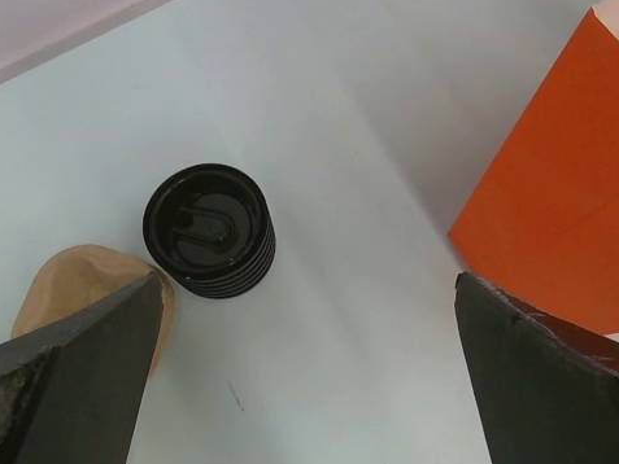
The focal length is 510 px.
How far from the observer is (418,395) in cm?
38.2

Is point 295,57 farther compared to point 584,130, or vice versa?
point 295,57

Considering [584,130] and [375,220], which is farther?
[375,220]

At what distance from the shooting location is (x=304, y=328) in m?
0.405

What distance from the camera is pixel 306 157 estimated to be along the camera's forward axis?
451mm

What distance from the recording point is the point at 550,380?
0.297 feet

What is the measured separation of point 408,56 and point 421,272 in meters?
0.209

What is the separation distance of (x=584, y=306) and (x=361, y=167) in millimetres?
222

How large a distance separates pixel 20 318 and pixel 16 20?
1.006ft

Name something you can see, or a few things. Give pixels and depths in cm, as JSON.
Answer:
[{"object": "pale table", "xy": [345, 68], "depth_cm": 47.7}, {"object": "orange bag", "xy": [592, 185], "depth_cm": 21.6}, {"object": "tan paper cup", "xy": [74, 284], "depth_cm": 38.4}, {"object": "round black lid", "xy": [208, 230], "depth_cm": 37.5}]

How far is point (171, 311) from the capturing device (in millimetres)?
383

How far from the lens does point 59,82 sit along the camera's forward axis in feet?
1.629

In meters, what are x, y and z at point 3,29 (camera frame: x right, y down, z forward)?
(-0.298, -0.198, 0.488)

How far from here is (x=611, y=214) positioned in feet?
0.700

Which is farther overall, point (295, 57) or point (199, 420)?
point (295, 57)

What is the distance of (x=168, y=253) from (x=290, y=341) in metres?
0.119

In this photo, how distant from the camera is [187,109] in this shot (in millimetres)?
476

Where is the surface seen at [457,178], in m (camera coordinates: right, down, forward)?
(0.127, -0.046, 0.434)
